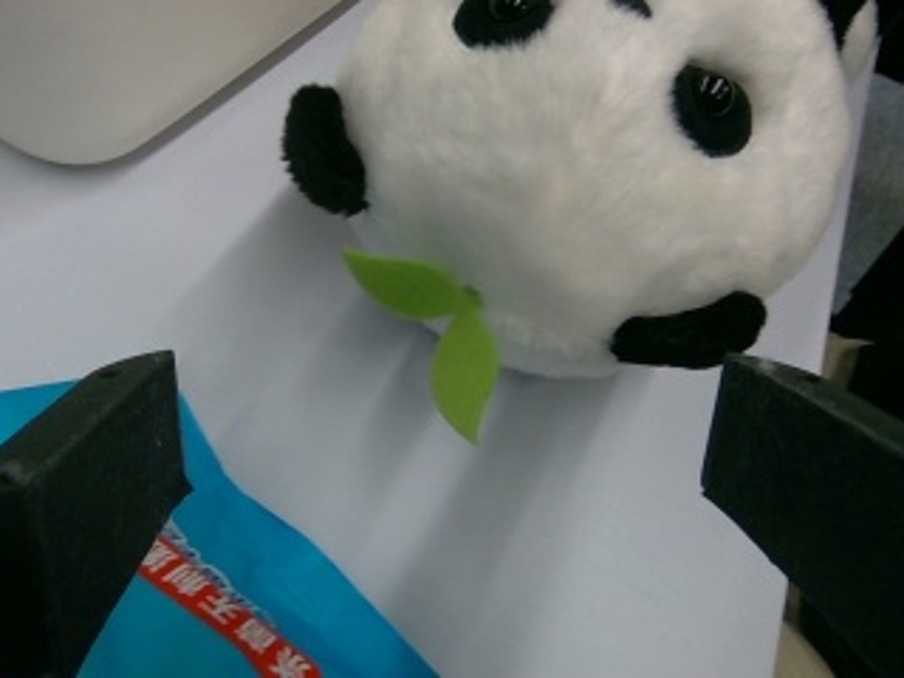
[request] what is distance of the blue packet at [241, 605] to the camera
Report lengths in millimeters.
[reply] 119 millimeters.
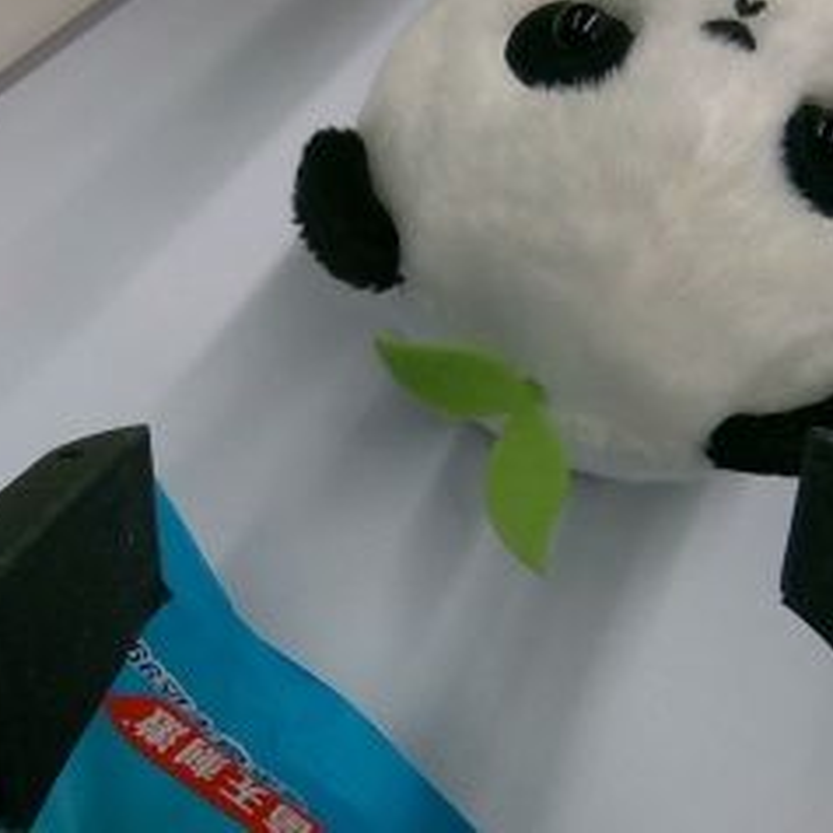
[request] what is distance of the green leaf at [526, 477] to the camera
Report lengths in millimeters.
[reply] 152 millimeters.
